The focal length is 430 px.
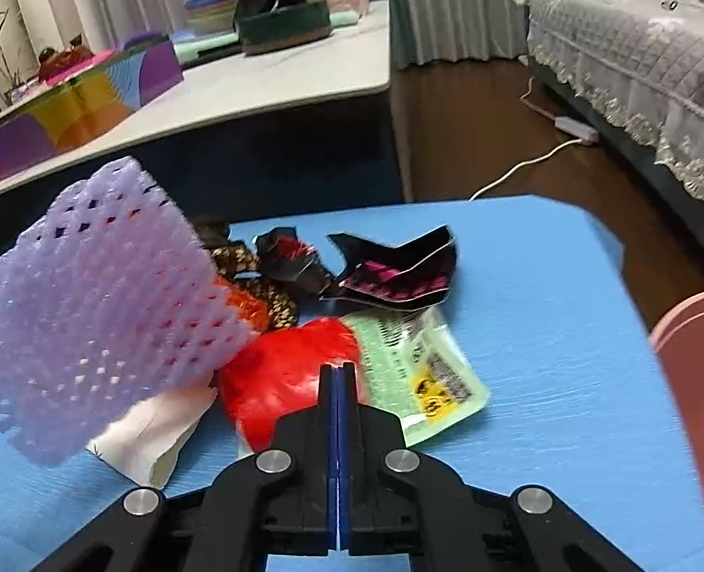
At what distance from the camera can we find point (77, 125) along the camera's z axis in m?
0.348

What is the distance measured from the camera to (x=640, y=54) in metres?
0.612

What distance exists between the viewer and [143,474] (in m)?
0.176

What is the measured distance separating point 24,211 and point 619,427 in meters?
0.562

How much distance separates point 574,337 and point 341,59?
0.337m

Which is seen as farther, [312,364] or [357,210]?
[357,210]

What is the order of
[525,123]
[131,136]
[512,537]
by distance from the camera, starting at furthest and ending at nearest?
[525,123], [131,136], [512,537]

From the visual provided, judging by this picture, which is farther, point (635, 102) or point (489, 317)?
point (635, 102)

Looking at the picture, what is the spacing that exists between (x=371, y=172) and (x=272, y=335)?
0.568ft

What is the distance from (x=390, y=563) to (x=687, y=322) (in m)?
0.264

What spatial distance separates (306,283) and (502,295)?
4.61 inches

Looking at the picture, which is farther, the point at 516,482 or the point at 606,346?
the point at 606,346

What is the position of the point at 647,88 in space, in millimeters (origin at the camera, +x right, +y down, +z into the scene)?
(593, -384, 626)

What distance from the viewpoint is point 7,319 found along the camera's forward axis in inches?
5.01

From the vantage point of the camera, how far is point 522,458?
167mm

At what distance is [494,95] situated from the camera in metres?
1.427

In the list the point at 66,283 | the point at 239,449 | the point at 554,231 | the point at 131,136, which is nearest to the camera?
the point at 66,283

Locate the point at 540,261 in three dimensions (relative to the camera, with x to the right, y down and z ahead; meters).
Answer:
(0.123, -0.015, 0.259)

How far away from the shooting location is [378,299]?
0.779 feet

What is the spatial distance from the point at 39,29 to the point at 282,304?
2.163m

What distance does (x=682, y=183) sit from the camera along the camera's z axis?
58.6 cm

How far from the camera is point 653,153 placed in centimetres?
67.7

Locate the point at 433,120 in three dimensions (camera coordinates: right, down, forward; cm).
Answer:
(27.5, -54.7, 131.6)
